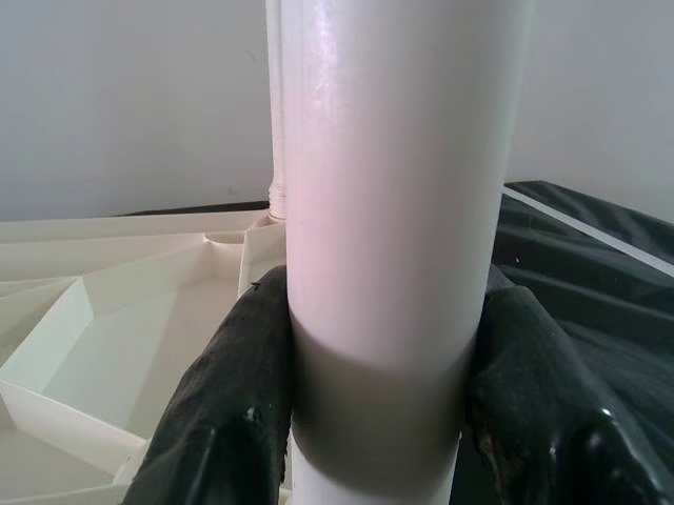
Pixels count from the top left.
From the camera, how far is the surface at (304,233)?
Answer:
Around 2.6 inches
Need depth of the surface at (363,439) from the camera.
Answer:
Around 2.8 inches
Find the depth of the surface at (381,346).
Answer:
Around 2.5 inches
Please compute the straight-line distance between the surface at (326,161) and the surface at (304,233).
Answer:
Around 0.5 inches
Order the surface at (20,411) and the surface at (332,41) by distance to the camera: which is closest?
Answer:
The surface at (332,41)
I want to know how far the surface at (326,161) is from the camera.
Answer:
Around 2.4 inches
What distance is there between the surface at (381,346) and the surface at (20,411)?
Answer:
Around 8.4 inches
